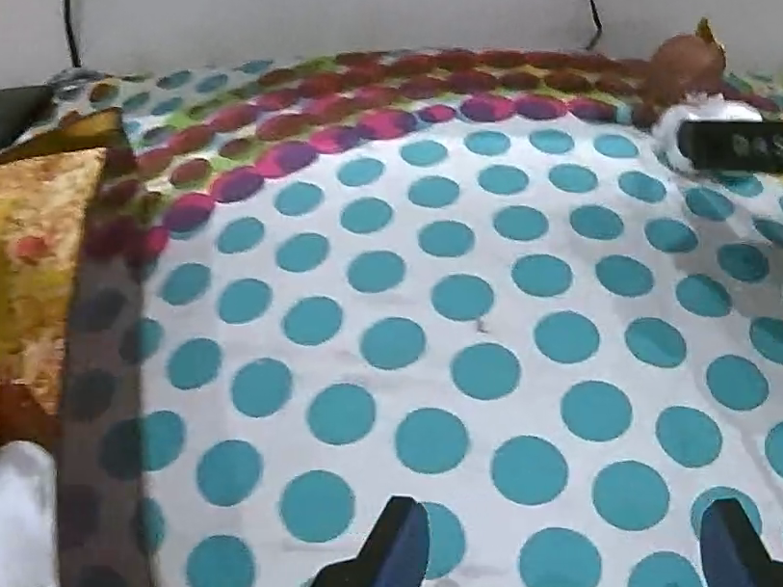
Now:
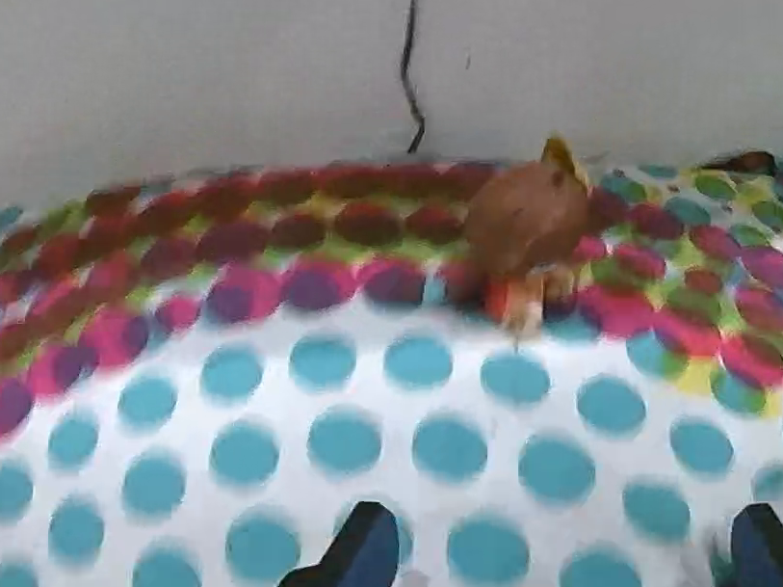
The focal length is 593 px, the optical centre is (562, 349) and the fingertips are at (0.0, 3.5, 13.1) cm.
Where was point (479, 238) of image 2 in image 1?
[651, 84]
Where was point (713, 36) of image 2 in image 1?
out of view
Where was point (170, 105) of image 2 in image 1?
out of view
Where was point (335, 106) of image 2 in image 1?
[541, 10]
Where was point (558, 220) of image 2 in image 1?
[706, 65]
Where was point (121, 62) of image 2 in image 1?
out of view
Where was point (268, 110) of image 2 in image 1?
[493, 8]
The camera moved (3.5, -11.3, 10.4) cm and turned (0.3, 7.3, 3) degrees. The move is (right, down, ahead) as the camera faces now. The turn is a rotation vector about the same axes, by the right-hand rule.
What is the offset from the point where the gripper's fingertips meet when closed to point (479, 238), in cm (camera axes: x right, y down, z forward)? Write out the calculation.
Same point in image 1: (651, 84)
Lens distortion: too large to triangulate
Estimated depth ≈ 19.2 cm
Right of the camera = (x - centre x) · depth / focal length = (479 - 562) · 19.2 / 593 = -2.7 cm
Down from the camera = (y - centre y) · depth / focal length = (238 - 349) · 19.2 / 593 = -3.6 cm
From the fingertips = (right, down, depth) - fingertips = (-2.7, -3.6, 19.2) - (0.0, 3.5, 13.1) = (-2.7, -7.1, 6.1) cm
Would closing now pinch that exact spot? no
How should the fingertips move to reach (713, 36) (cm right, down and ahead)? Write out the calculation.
Same point in image 1: out of view, so can't triangulate
Estimated depth ≈ 26.4 cm
Right of the camera ≈ 7.7 cm
Down from the camera ≈ -15.9 cm
From the fingertips = (right, down, depth) - fingertips = (7.7, -15.9, 26.4) - (0.0, 3.5, 13.1) = (7.7, -19.4, 13.3) cm
Would closing now pinch that exact spot? no
